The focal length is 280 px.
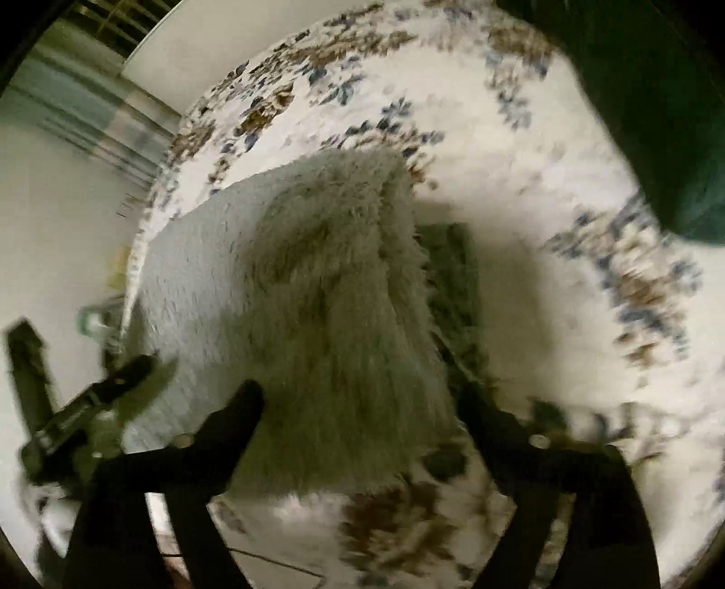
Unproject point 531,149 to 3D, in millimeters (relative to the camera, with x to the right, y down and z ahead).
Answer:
(141, -130, 172)

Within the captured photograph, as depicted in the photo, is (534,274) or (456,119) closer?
(534,274)

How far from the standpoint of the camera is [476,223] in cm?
18.6

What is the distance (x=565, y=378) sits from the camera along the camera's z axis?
144mm

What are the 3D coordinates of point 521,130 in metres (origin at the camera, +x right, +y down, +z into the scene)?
(0.139, -0.153, 0.176)

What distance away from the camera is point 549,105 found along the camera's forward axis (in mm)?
164

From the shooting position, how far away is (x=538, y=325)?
15.7cm

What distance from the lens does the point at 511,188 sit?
0.177 m

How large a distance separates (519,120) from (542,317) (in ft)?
0.578

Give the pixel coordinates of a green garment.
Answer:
(453,281)

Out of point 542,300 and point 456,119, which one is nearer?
point 542,300

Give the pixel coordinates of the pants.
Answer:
[317,281]

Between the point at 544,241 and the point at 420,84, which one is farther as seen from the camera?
the point at 420,84

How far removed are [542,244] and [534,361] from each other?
81 mm

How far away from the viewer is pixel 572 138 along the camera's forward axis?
155 millimetres

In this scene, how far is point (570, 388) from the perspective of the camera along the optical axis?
0.141m

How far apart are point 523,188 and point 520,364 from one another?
0.428 feet

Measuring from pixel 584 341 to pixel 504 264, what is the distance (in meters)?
0.080

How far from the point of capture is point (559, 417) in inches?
5.50
